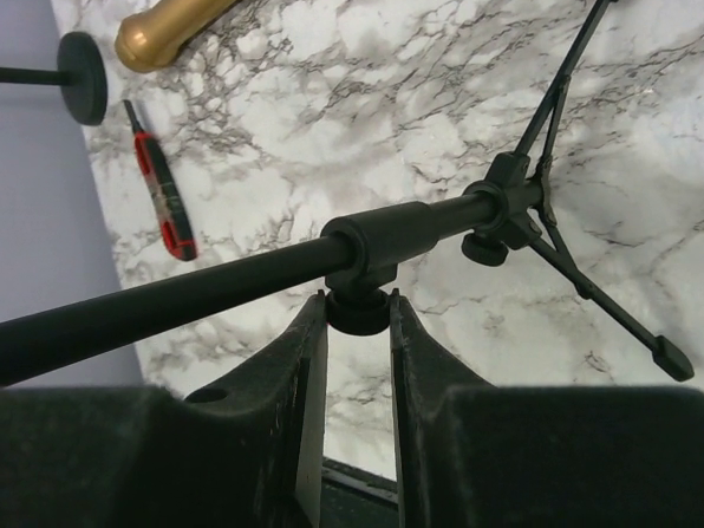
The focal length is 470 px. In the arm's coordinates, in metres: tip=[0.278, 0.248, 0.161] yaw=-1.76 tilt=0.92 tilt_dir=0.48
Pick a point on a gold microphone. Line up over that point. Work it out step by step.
Gold microphone: pixel (150, 38)
Going straight down, the gripper lands at: (362, 308)
Error right in the image: about -0.327 m
Error up in the image: about 0.150 m
Image right, in the arm's axes = (cos(yaw), sin(yaw)) = (cos(-1.76), sin(-1.76)) = (-0.188, -0.982)
Image up, in the arm's axes = (-sin(yaw), cos(yaw)) = (0.982, -0.188)
Move = error right * image right + error up * image up = -0.327 * (-0.188, -0.982) + 0.150 * (0.982, -0.188) = (0.209, 0.293) m
Goal = tip + move = (0.278, 0.248) + (0.209, 0.293) = (0.487, 0.541) m
Length of the move = sqrt(0.209^2 + 0.293^2) = 0.360 m
Lined up before the move (within 0.02 m)? 0.360 >= 0.02, so no
